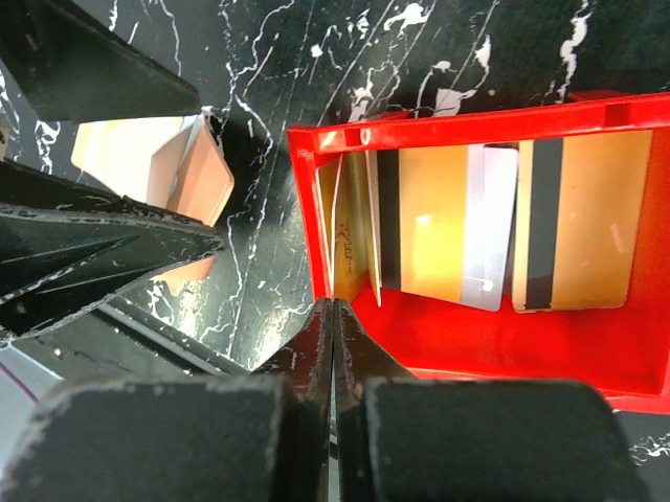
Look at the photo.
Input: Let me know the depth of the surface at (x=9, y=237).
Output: Measured from the camera, the surface at (x=9, y=237) is 122 mm away.
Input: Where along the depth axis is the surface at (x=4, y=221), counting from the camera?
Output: The surface at (x=4, y=221) appears at a camera distance of 116 mm.
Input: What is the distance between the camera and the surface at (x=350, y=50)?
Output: The distance from the camera to the surface at (x=350, y=50) comes out to 224 mm.
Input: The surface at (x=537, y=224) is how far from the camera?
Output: The z-distance from the camera to the surface at (x=537, y=224) is 192 mm.
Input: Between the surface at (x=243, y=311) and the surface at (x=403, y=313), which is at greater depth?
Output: Of the pair the surface at (x=243, y=311) and the surface at (x=403, y=313), the one farther out is the surface at (x=243, y=311).
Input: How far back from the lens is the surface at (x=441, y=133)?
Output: The camera is separated from the surface at (x=441, y=133) by 148 mm.
